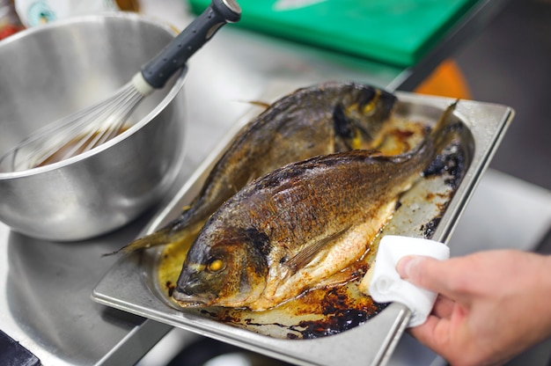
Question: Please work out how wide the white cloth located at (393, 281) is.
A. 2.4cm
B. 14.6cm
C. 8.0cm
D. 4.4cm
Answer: C. 8.0cm

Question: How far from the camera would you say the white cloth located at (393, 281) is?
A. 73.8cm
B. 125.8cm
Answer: A. 73.8cm

